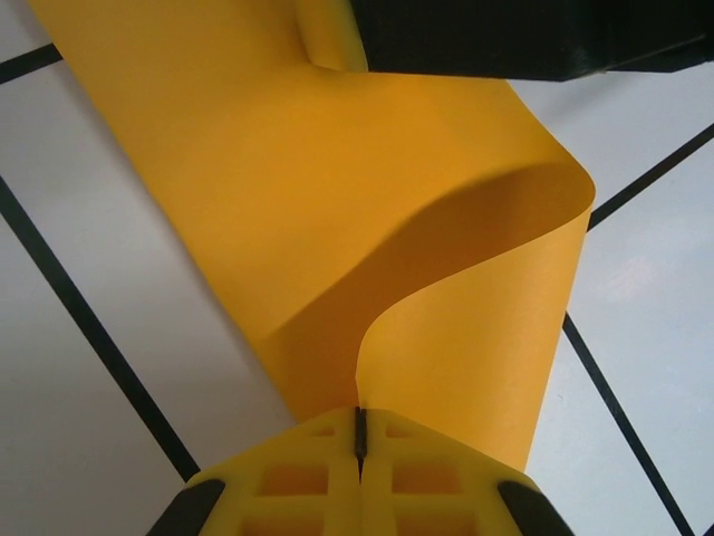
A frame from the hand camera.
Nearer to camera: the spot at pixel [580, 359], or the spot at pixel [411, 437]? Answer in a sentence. The spot at pixel [411, 437] is closest.
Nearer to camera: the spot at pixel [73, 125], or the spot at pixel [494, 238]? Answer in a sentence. The spot at pixel [73, 125] is closest.
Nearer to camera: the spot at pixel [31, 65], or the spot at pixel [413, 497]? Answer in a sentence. The spot at pixel [413, 497] is closest.
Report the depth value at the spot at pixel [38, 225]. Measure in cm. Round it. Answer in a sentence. It's 9 centimeters away.
